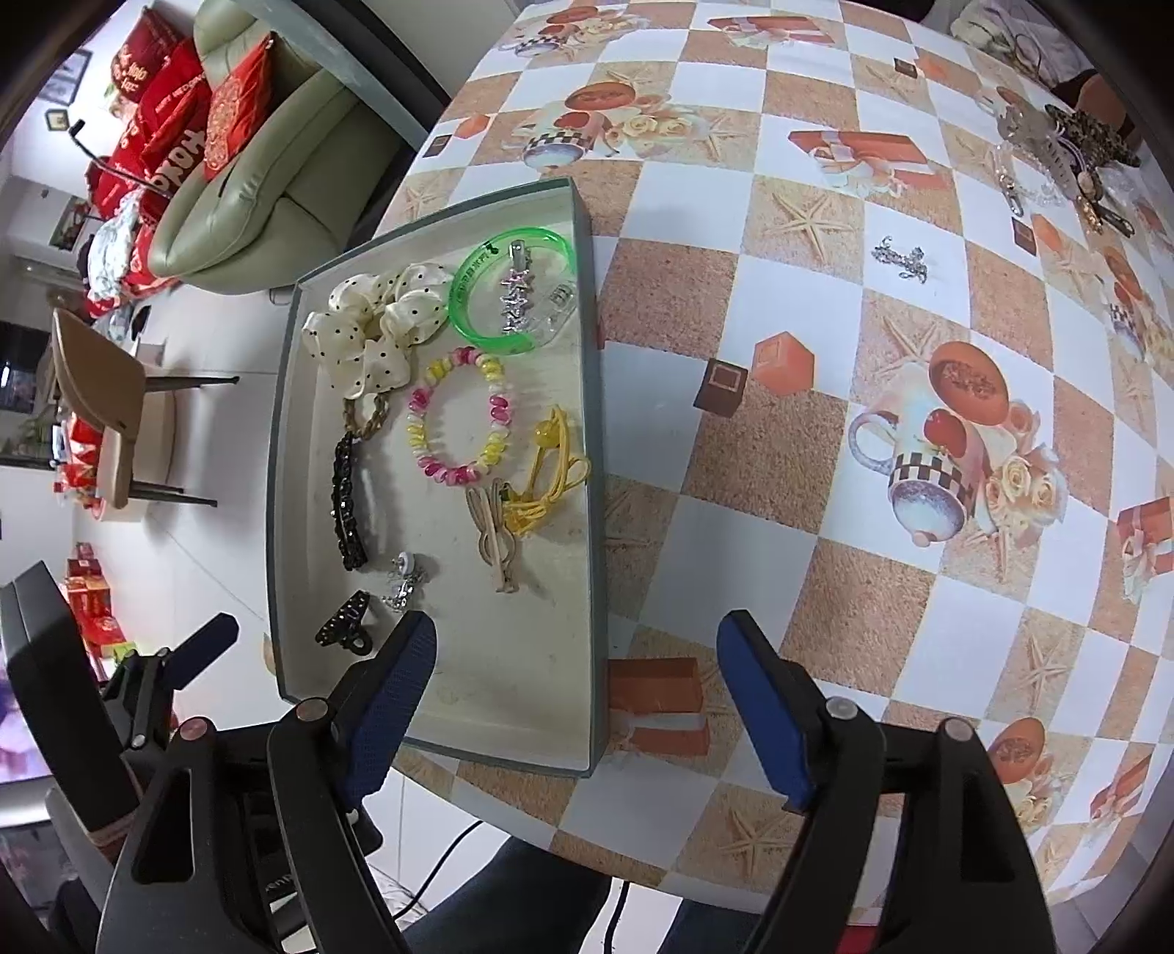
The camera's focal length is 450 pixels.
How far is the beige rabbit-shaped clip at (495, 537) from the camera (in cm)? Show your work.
True span ≈ 5.4 cm
Opposite edges: (483, 486), (508, 591)
Apparent span = sqrt((508 - 483)^2 + (591 - 486)^2) = 108 px
Depth = focal length * true span / apparent span = 450 * 5.4 / 108 = 22.5 cm
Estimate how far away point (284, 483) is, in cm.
25.4
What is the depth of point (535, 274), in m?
0.23
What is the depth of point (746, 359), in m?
0.19
